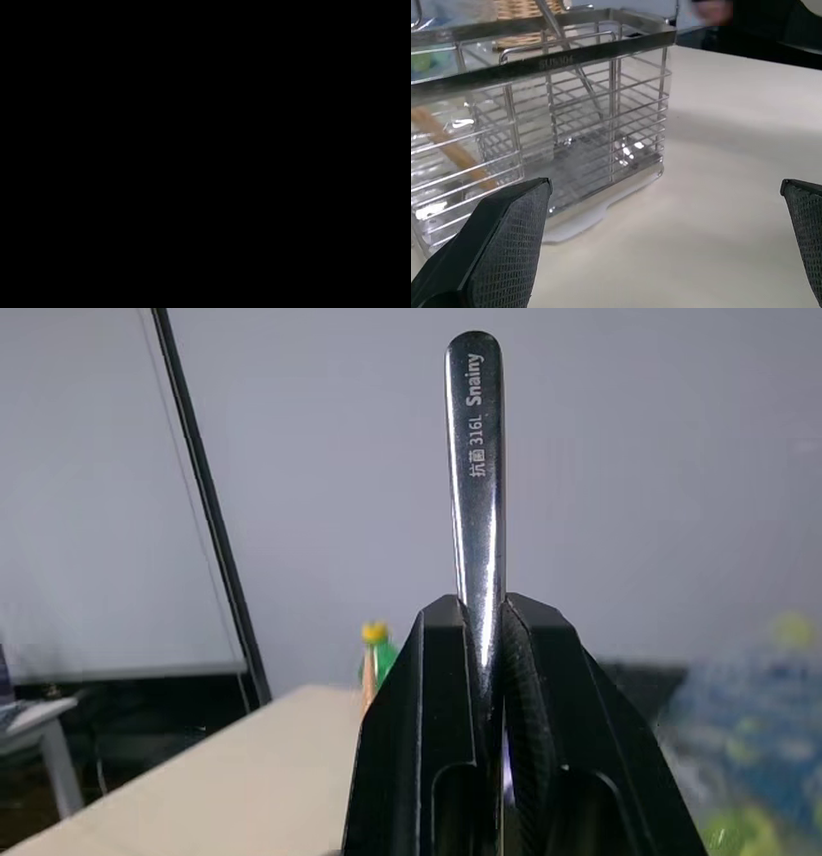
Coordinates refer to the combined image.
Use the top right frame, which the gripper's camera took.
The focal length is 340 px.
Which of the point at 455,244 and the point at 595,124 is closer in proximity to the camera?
the point at 455,244

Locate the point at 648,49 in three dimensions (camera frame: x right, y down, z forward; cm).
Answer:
(2.3, -7.4, 24.3)

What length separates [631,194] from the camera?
0.314m

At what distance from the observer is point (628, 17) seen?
28.4cm

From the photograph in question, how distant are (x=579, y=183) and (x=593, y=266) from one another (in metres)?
0.073

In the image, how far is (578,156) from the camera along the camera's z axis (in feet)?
0.907

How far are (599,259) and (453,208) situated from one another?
10.6 centimetres

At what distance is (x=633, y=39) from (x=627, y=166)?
0.401 feet

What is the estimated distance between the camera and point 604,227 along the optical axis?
0.917 ft

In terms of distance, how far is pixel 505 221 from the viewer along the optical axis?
7.2 cm

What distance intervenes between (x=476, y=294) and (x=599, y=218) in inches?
9.06

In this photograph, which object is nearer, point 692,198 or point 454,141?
point 454,141

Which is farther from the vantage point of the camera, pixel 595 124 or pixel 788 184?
pixel 595 124

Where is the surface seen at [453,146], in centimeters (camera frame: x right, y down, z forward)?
(-10.0, -0.5, 21.5)

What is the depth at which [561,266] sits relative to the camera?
9.66 inches

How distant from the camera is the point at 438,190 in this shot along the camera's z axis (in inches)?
8.82

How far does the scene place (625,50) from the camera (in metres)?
0.231

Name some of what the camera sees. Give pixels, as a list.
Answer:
- basket [575, 39]
